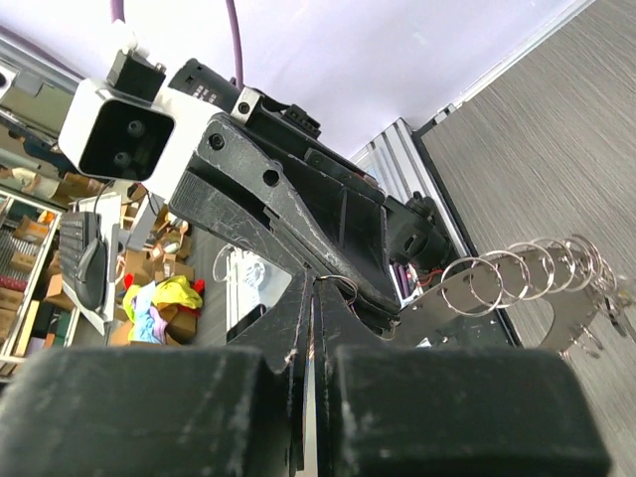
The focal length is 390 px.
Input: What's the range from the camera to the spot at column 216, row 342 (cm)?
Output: Around 253.3 centimeters.
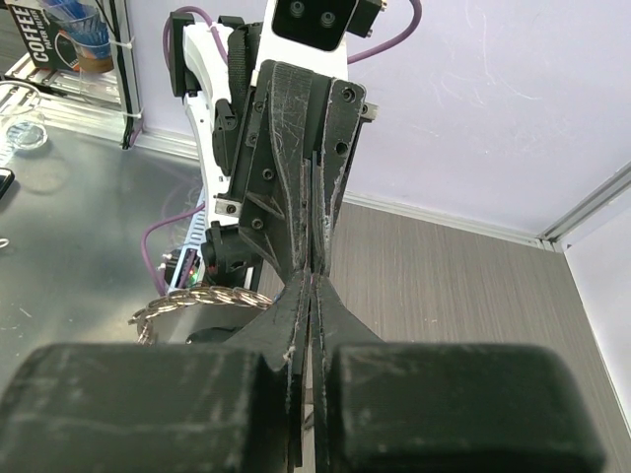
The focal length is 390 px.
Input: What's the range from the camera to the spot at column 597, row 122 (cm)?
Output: Around 71.8 centimeters.
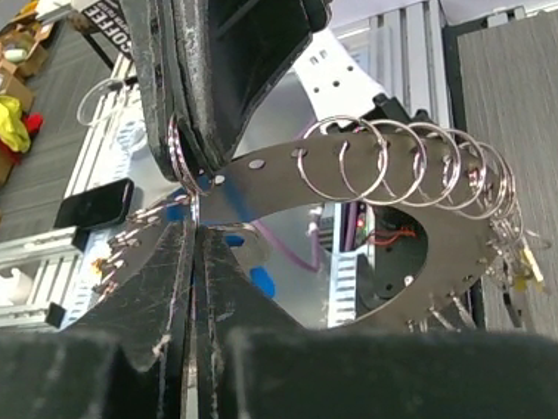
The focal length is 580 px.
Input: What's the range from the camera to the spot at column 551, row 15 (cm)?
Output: Around 66.2 centimeters.
